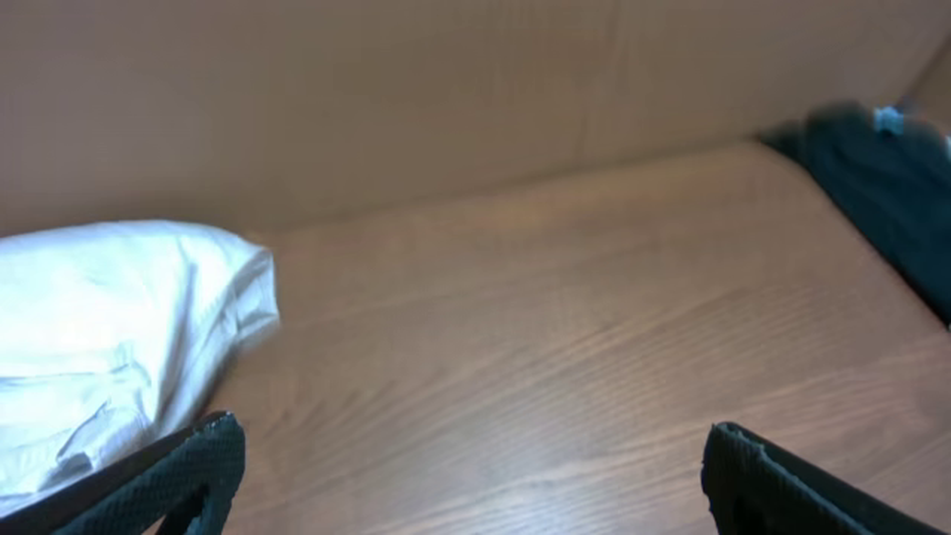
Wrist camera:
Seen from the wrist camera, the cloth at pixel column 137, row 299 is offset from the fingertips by 11.0 inches to the left.
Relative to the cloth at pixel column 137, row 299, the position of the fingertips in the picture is lower.
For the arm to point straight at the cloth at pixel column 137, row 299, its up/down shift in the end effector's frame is 4.8 inches down.
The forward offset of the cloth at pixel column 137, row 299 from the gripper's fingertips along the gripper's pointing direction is 10.6 inches.
